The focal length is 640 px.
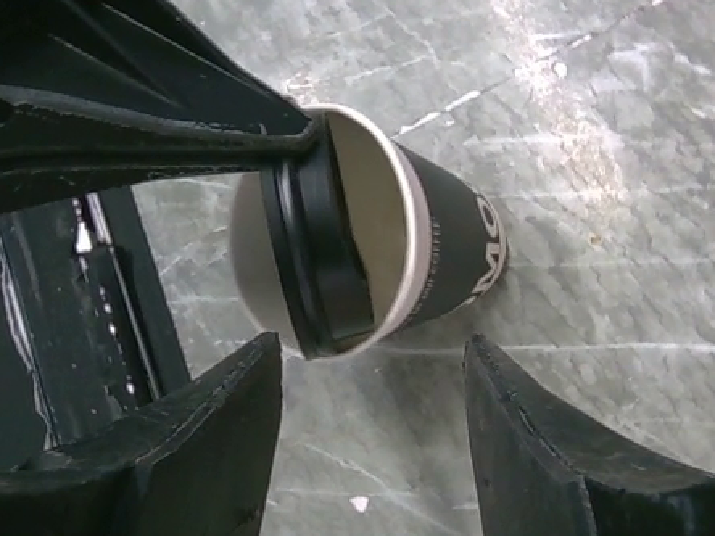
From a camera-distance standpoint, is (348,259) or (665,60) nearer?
(348,259)

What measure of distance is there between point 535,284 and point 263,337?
0.194 meters

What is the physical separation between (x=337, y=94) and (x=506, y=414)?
290mm

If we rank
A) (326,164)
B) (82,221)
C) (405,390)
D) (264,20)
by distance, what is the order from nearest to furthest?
(326,164)
(405,390)
(264,20)
(82,221)

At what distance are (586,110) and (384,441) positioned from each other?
19.6cm

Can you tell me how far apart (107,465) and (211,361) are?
0.975 feet

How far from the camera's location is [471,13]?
333 mm

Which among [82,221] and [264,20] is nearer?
[264,20]

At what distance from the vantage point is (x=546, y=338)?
11.92 inches

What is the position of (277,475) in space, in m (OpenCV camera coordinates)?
(-0.043, 0.113, 0.346)

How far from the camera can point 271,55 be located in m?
0.374

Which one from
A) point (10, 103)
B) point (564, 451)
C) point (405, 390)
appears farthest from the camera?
point (405, 390)

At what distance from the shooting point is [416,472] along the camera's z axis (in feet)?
1.047

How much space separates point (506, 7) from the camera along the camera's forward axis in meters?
0.327

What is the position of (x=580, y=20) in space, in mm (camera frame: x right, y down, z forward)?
(113, -125, 313)

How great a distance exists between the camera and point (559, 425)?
0.294ft

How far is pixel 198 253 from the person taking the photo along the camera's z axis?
0.378 m

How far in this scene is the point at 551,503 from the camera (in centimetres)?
6.7

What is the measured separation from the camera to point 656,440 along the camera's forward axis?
281 millimetres

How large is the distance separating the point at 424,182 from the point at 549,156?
127 millimetres

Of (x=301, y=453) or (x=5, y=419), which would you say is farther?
(x=5, y=419)

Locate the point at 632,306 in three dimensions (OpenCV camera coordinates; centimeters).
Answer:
(12.9, 1.8, 29.1)

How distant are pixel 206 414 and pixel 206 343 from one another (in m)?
0.281
